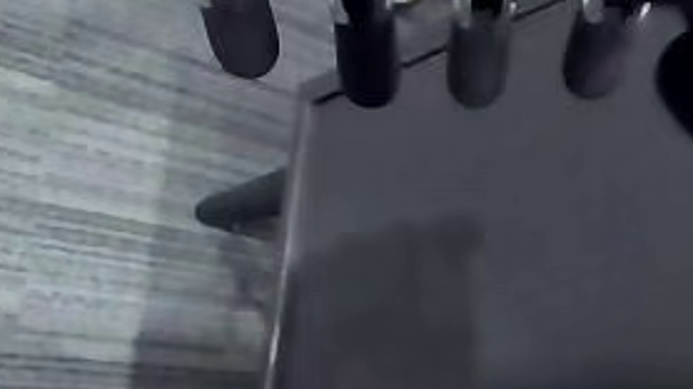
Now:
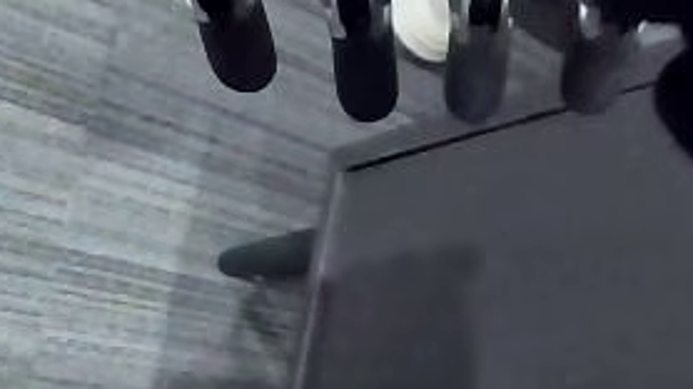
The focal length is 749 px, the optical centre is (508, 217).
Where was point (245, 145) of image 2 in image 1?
[215, 95]
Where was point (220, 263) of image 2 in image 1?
[197, 212]
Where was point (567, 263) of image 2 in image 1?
[528, 166]
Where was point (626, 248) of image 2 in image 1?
[582, 145]
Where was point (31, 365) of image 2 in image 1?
[17, 318]
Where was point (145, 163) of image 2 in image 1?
[116, 117]
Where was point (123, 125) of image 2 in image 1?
[91, 79]
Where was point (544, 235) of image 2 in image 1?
[507, 144]
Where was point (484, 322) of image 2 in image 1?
[455, 231]
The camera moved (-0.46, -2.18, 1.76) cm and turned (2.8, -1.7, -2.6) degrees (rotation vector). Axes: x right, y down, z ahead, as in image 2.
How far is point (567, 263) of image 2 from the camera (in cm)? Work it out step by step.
In image 1: (528, 166)
Lens distortion: small
Without the rotation = (528, 166) rotated by (-2.8, 1.7, 2.6) degrees = (552, 204)
Disparity in y = 204 - 263 = -59 px
Pixels from centre = 204 - 217 = -13 px
Depth = (focal length * move down - pixels from centre * move ahead) / disparity = (749 * (-2.18) - (-13) * 1.76) / (-59) = (-1632.82 - (-22.88)) / (-59) = -1609.94 / (-59) = 27.3 cm
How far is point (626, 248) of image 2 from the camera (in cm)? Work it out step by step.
In image 1: (582, 145)
Lens distortion: small
Without the rotation = (582, 145) rotated by (-2.8, 1.7, 2.6) degrees = (607, 186)
Disparity in y = 186 - 248 = -62 px
Pixels from centre = 186 - 217 = -31 px
Depth = (focal length * move down - pixels from centre * move ahead) / disparity = (749 * (-2.18) - (-31) * 1.76) / (-62) = (-1632.82 - (-54.56)) / (-62) = -1578.26 / (-62) = 25.5 cm
